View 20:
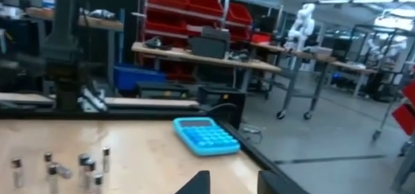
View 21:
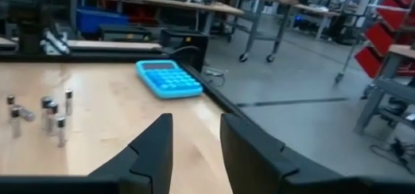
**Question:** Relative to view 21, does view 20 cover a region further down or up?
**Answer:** up

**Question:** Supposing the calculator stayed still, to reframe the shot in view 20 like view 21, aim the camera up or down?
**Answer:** down

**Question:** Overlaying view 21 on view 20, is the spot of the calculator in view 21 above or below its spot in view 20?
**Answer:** above

